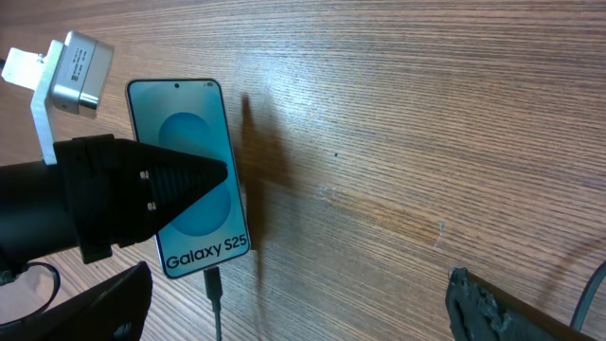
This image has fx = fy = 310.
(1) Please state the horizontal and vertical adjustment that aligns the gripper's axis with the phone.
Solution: 90 mm left and 22 mm up
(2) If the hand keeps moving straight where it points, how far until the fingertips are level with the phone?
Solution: 146 mm
